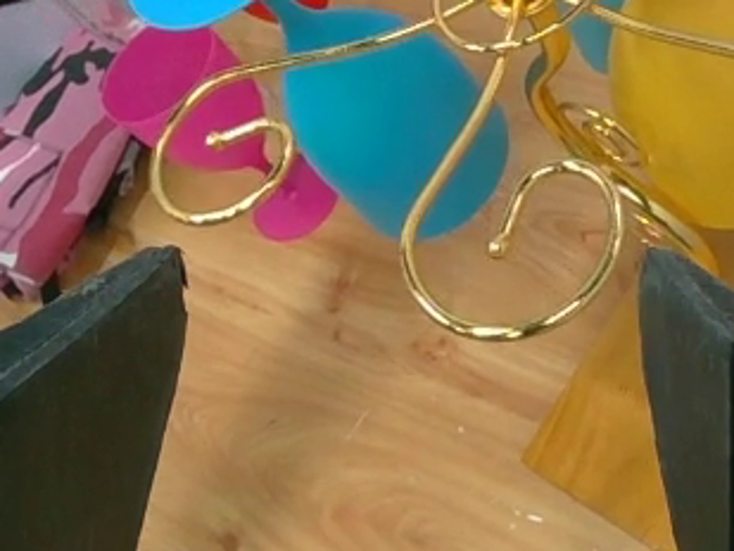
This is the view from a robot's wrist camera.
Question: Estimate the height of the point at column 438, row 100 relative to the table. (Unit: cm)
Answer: 23.3 cm.

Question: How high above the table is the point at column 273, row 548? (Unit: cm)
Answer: 0.0 cm.

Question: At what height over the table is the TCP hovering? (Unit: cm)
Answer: 41.4 cm.

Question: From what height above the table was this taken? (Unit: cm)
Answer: 53.2 cm.

